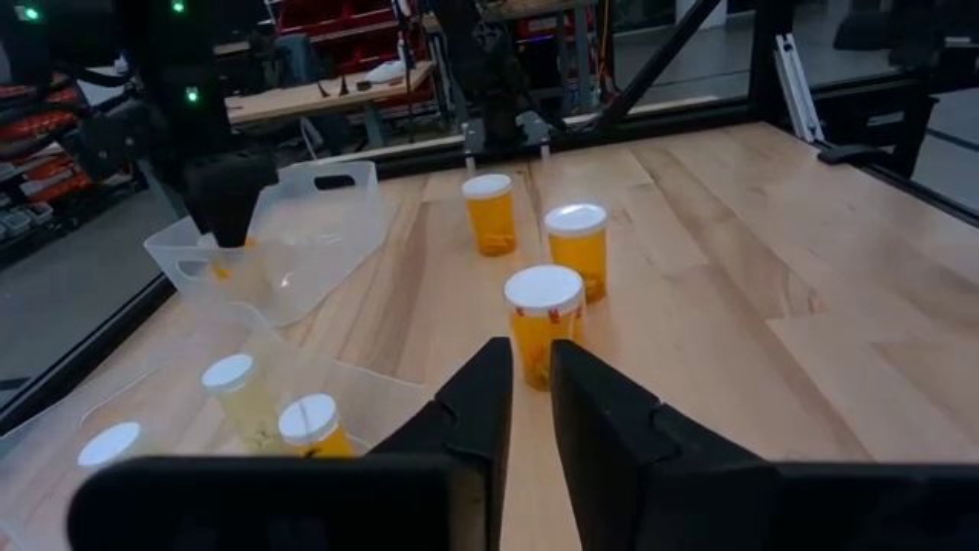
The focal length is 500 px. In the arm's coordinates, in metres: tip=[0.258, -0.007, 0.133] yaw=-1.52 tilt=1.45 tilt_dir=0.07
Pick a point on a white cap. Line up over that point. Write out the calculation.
White cap: pixel (545, 288)
Going straight down, the gripper lands: below the image
Error right in the image: about 0.008 m
Error up in the image: about 0.165 m
Image right, in the arm's axes = (cos(yaw), sin(yaw)) = (cos(-1.52), sin(-1.52)) = (0.051, -0.999)
Image up, in the arm's axes = (-sin(yaw), cos(yaw)) = (0.999, 0.051)
Move = error right * image right + error up * image up = 0.008 * (0.051, -0.999) + 0.165 * (0.999, 0.051) = (0.165, 0.000) m
New position = tip + move = (0.258, -0.007) + (0.165, 0.000) = (0.423, -0.007) m
Length of the move = sqrt(0.165^2 + 0.000^2) = 0.165 m
Lined up before moving (within 0.02 m)? 0.165 >= 0.02, so no
